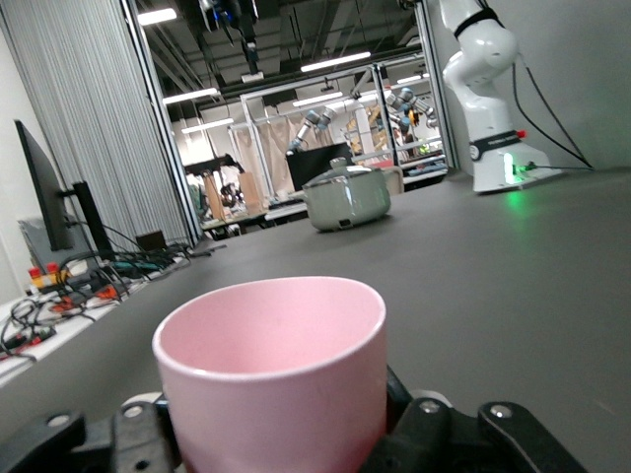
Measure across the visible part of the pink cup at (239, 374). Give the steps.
Real size: about 5.8 cm
Edge pixels: (161, 374), (385, 374)
Size in pixels = 385 - 161 = 224 px
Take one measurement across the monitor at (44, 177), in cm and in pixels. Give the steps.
Real size: about 29.9 cm
Edge pixels: (33, 138), (65, 249)
Size in pixels = sqrt((65 - 33)^2 + (249 - 138)^2) = 116 px
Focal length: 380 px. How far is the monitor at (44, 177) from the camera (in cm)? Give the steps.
Depth = focal length * real size / size in pixels = 380 * 29.9 / 116 = 97.9 cm
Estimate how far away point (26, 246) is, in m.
2.197
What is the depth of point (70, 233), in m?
1.135
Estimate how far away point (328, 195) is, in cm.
104.0
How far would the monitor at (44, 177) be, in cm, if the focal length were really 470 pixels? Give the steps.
Depth = focal length * real size / size in pixels = 470 * 29.9 / 116 = 121.1 cm
